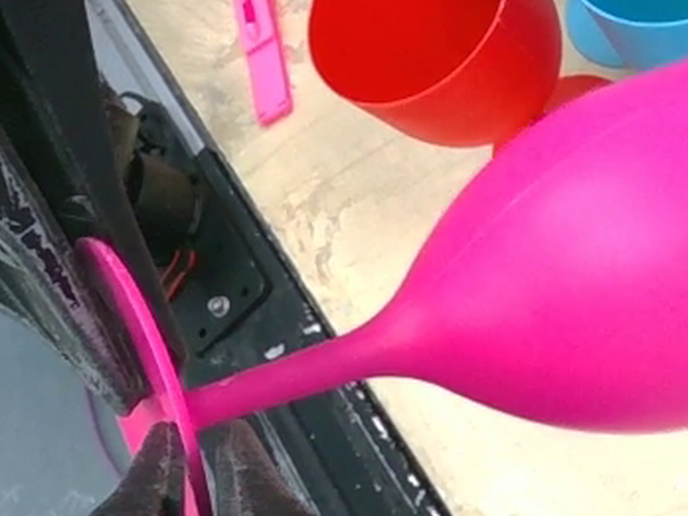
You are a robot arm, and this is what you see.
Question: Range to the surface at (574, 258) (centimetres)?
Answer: roughly 16.2 centimetres

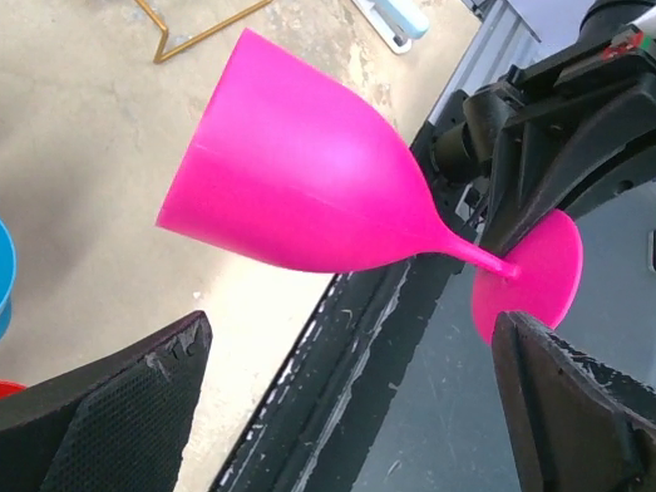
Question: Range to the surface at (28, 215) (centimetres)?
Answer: roughly 42.6 centimetres

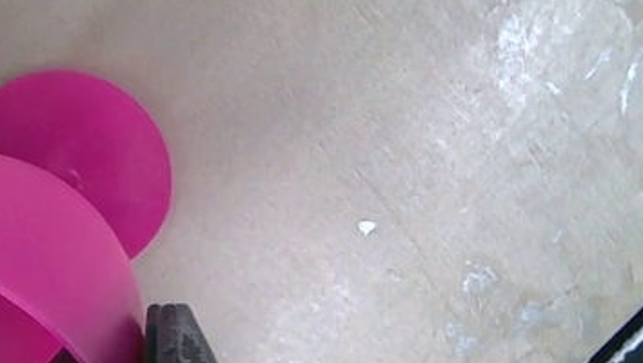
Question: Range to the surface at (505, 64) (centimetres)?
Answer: roughly 28.0 centimetres

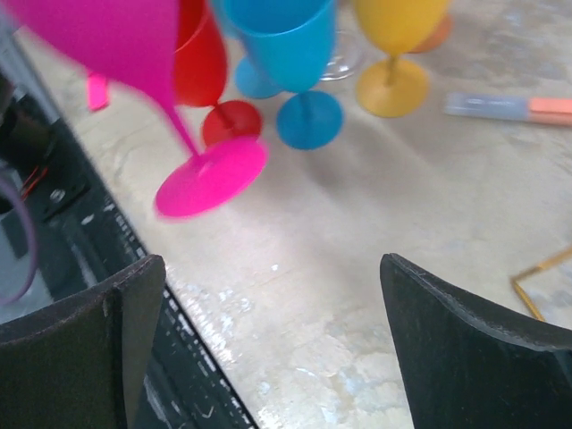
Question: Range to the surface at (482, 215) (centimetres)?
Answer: roughly 35.5 centimetres

